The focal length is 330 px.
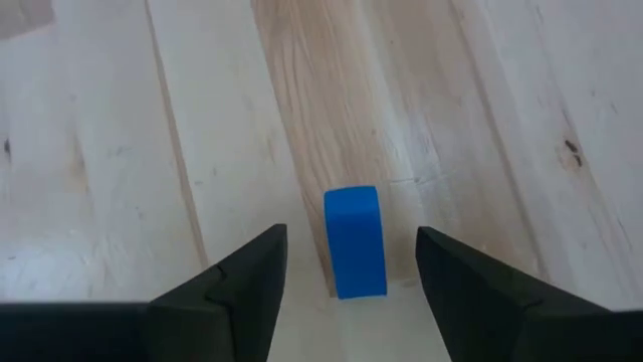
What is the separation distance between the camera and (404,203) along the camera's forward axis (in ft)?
0.41

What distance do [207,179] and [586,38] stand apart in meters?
0.15

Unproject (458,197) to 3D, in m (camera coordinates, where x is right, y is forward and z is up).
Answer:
(0.051, 0.122, -0.006)

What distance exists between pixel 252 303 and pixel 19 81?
16.0 centimetres

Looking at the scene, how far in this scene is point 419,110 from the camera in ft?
0.41

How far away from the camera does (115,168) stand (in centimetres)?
13.8

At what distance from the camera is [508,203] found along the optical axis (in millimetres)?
120

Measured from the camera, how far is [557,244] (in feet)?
0.38

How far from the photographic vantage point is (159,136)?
0.449 ft

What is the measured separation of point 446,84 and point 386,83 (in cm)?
2.3

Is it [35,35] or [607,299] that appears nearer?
[607,299]

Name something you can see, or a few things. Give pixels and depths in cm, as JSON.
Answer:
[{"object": "small blue block", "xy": [354, 241], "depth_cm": 10.5}]

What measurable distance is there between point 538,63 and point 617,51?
0.03m

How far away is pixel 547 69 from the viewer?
4.81 inches

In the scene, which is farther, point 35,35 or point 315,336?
point 35,35

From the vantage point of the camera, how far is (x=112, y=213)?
13.6 centimetres

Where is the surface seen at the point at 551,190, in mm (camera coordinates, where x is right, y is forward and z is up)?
(83, 119, -3)

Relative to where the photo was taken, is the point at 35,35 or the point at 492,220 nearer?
the point at 492,220
